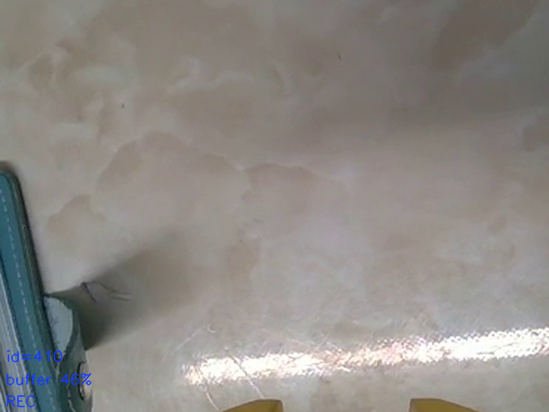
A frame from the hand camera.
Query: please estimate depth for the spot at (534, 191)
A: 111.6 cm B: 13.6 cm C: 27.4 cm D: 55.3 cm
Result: B
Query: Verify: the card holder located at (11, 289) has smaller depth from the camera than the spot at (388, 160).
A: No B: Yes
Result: A
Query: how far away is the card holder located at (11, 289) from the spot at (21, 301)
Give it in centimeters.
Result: 0.5 cm.
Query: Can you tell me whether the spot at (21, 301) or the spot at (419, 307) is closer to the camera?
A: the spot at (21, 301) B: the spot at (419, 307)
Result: B
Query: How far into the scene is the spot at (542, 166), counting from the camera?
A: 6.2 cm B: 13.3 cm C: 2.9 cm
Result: B
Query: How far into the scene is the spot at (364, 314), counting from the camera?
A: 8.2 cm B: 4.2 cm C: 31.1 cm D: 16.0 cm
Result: D
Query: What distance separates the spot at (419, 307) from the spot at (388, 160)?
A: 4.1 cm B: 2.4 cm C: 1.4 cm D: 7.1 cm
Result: A
